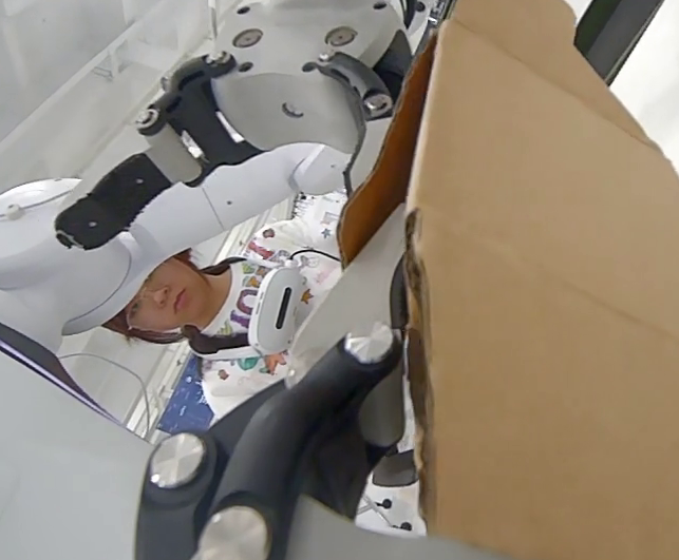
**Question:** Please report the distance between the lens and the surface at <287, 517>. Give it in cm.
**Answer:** about 6.8 centimetres

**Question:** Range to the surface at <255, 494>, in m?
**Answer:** about 0.069 metres

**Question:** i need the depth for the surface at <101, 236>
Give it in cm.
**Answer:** about 19.7 centimetres

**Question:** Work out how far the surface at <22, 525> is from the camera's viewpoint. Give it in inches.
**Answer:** about 14.5 inches

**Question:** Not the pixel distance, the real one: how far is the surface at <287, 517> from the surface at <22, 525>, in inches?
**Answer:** about 14.8 inches

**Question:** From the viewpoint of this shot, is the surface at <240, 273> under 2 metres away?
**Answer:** yes

